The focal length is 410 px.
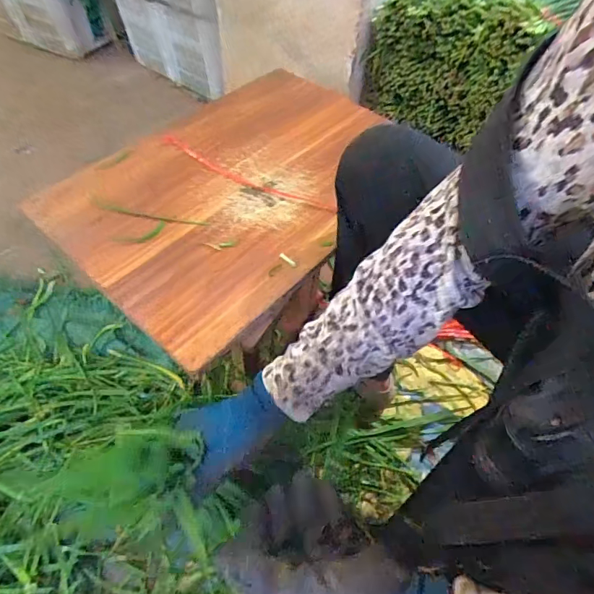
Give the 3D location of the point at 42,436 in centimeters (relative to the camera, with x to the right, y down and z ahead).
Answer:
(-37.8, 20.8, 61.2)

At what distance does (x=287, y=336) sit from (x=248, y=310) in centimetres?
26.6

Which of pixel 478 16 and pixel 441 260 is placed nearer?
pixel 441 260

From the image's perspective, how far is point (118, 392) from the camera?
68.7cm

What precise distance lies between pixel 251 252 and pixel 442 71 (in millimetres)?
558

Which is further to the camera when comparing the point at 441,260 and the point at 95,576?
the point at 95,576

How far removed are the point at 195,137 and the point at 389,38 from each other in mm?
421

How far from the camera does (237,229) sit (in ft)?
1.842

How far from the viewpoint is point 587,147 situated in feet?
0.682

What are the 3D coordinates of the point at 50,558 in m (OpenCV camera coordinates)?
(-0.316, 0.336, 0.528)

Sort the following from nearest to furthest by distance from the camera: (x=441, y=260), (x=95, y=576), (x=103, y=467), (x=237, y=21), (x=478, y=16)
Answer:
(x=441, y=260)
(x=95, y=576)
(x=103, y=467)
(x=478, y=16)
(x=237, y=21)

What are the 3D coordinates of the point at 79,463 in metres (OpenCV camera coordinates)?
(-0.320, 0.245, 0.605)

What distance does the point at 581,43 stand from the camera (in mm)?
196

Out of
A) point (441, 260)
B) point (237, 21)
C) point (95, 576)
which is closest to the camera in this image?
point (441, 260)

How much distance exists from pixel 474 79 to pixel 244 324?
0.648 meters

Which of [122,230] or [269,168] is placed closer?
[122,230]

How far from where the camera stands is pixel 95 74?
1265 millimetres

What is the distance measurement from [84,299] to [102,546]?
0.425 meters

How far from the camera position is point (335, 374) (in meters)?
0.369

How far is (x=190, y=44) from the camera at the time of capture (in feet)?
3.457

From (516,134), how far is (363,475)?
561mm

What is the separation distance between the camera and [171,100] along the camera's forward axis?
126.1 cm

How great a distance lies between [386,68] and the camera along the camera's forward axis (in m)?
0.805
